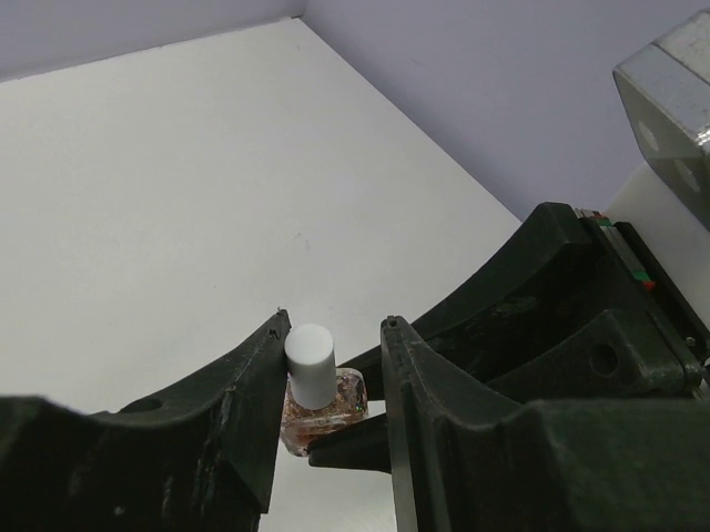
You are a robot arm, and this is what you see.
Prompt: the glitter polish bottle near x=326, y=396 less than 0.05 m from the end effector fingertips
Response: Yes

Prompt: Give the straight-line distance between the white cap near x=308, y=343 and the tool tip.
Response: 0.7 in

